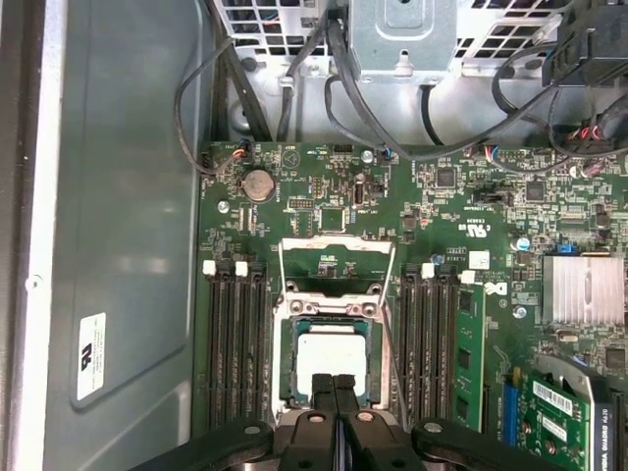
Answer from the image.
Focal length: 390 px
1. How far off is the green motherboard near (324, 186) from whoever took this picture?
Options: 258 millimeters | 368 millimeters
258 millimeters
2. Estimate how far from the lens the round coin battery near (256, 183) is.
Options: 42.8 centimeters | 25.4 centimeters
25.4 centimeters
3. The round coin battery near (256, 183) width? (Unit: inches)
0.8 inches.
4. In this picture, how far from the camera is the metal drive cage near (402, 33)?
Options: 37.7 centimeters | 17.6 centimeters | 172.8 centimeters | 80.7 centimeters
17.6 centimeters
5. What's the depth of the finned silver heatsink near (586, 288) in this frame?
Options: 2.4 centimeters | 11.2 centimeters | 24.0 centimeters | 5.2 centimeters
24.0 centimeters
